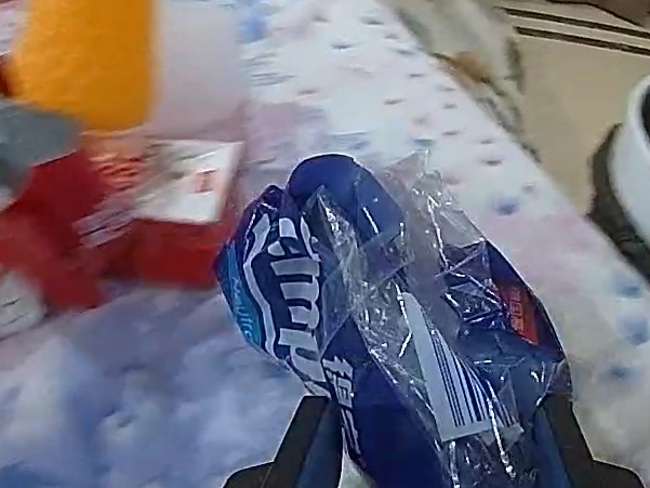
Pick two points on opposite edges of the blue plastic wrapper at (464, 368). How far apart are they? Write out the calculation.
Actual size ≈ 4.6 cm
Endpoints: (353, 459), (542, 306)
Size in the image = √((542 − 353)² + (459 − 306)²) = 243 px
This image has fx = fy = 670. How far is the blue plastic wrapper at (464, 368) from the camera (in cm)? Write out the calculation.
Depth = focal length × actual size ÷ size in the image = 670 × 4.6 ÷ 243 = 12.7 cm
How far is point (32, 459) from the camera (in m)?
0.17
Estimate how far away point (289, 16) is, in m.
0.40
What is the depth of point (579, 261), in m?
0.27
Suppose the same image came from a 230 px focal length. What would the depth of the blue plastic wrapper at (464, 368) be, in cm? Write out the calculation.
Depth = focal length × actual size ÷ size in the image = 230 × 4.6 ÷ 243 = 4.4 cm
